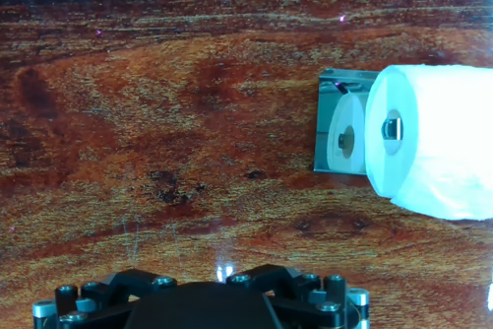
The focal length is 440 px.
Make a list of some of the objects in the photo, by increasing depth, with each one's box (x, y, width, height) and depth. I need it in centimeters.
- metal toilet paper holder: [314, 68, 87, 107], 43.8 cm
- white toilet paper roll: [327, 93, 41, 80], 44.0 cm

